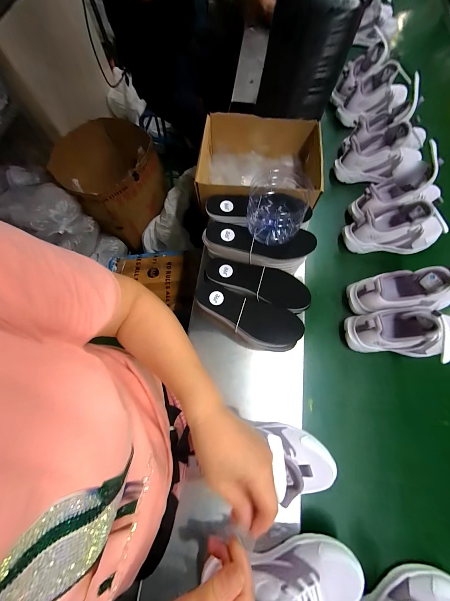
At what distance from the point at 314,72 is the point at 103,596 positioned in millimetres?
843

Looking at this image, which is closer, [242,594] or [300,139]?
[242,594]

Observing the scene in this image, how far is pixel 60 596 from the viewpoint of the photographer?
142mm

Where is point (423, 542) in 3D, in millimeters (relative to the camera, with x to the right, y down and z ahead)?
(325, 394, 370)

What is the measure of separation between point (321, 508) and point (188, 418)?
1.279ft

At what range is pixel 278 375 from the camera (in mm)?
439

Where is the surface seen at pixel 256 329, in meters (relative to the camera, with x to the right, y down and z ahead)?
(0.059, 0.053, 0.418)

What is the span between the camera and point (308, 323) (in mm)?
519

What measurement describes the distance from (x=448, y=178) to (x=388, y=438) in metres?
0.802

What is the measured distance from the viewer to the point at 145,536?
0.780ft

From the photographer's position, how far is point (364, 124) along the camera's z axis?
569 millimetres

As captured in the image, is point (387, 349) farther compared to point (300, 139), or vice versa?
point (300, 139)

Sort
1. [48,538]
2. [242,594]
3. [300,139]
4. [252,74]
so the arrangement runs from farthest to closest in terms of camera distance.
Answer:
[252,74] > [300,139] > [242,594] > [48,538]

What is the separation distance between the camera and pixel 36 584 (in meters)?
0.134

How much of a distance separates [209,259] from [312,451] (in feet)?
1.281

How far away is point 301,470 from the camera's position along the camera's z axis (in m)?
0.297

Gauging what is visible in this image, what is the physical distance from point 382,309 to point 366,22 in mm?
1022

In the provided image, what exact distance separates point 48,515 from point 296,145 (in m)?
0.756

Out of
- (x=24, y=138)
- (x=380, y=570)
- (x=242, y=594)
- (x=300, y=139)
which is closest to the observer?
(x=242, y=594)

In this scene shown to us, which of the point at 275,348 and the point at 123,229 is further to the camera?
the point at 123,229

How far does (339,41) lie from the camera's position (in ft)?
1.407

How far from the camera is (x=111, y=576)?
20.4 cm

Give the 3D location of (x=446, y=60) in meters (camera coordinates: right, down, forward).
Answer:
(0.921, -0.999, 0.943)
